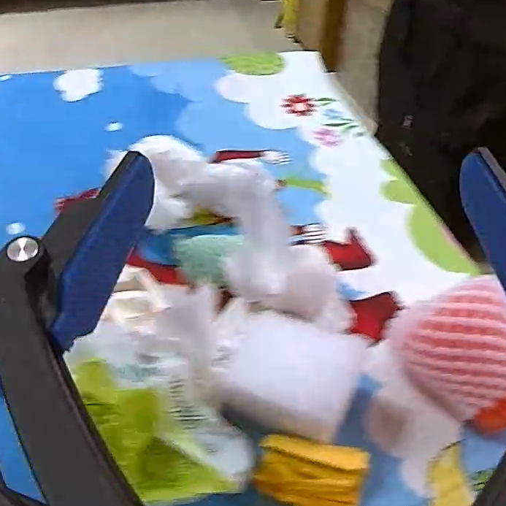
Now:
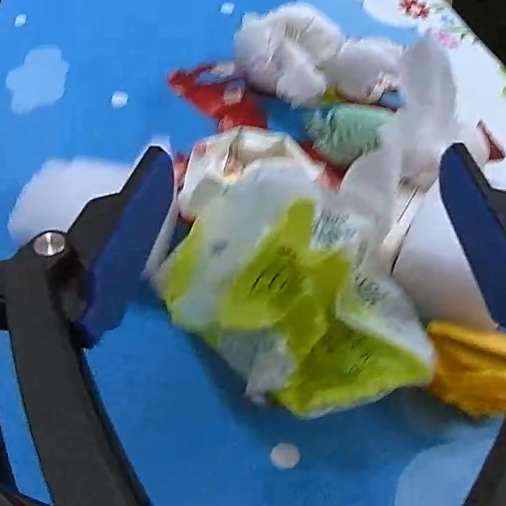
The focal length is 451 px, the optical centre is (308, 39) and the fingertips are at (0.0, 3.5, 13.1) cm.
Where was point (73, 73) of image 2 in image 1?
out of view
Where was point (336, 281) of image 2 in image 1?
[150, 409]
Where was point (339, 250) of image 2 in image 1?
[149, 387]
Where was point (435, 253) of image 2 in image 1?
[261, 381]
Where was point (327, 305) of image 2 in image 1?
[144, 427]
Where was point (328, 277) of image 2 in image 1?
[141, 407]
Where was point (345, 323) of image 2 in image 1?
[162, 440]
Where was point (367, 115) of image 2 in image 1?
[221, 241]
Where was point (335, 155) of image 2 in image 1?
[191, 280]
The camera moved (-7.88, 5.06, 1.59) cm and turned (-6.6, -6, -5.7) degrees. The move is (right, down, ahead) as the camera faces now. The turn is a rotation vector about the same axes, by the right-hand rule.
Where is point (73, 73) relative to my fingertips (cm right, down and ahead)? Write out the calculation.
In image 1: out of view, so can't triangulate
Depth ≈ 32.3 cm
Right of the camera ≈ -18.6 cm
Down from the camera ≈ 2.7 cm
Offset = (right, down, depth) − fingertips = (-18.6, 2.7, 32.3) − (0.0, 3.5, 13.1) = (-18.6, -0.8, 19.2) cm
Between the fingers? no
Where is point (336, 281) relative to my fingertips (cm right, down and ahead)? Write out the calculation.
In image 1: (150, 409)
Lens distortion: too large to triangulate
Depth ≈ 14.5 cm
Right of the camera ≈ 1.0 cm
Down from the camera ≈ 8.7 cm
Offset = (right, down, depth) − fingertips = (1.0, 8.7, 14.5) − (0.0, 3.5, 13.1) = (1.0, 5.2, 1.4) cm
Between the fingers? no
